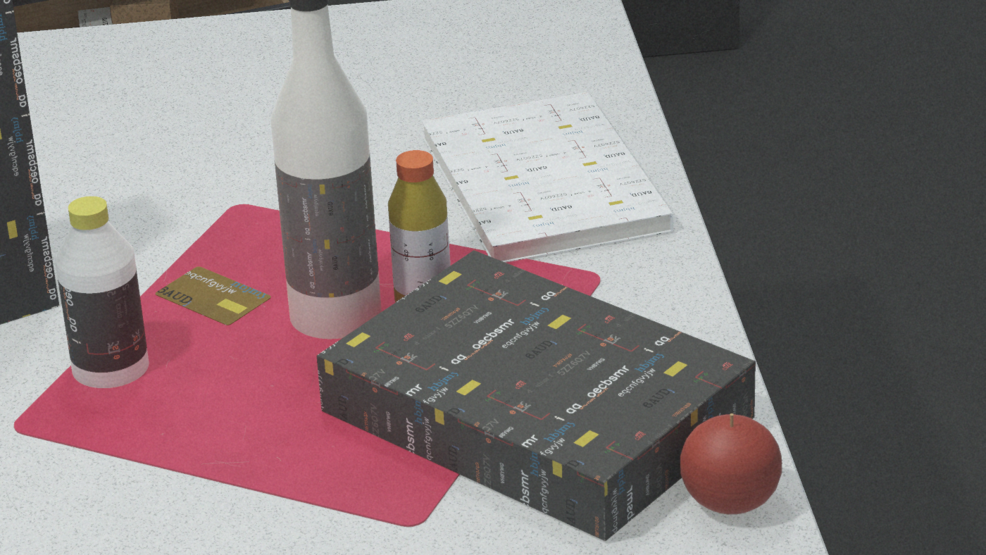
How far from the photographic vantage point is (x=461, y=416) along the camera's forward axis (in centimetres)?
185.7

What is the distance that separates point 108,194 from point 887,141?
165.4 centimetres

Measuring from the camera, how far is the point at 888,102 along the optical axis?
3.74 meters

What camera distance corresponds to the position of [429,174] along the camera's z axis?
6.645ft

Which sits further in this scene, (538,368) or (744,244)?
(744,244)

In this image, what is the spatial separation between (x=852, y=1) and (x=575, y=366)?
2246mm

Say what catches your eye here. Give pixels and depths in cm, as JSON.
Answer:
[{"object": "card", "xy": [213, 295], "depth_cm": 211.2}, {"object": "box", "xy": [534, 390], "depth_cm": 188.2}]

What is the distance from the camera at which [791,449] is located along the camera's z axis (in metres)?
3.02

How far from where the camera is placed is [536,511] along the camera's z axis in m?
1.85

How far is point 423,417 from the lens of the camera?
6.178 feet

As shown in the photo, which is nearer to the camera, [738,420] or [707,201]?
[738,420]

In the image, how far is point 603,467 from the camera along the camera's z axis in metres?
1.80

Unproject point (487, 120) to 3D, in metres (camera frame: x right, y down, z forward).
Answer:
(-0.005, -0.145, 2.317)

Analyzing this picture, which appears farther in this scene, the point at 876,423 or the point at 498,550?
the point at 876,423

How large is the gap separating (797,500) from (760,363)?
133.1cm

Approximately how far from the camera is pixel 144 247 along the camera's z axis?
218.8 cm

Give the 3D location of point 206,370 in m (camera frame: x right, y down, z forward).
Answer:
(-0.230, 0.074, 2.019)

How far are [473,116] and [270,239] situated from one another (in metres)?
0.25
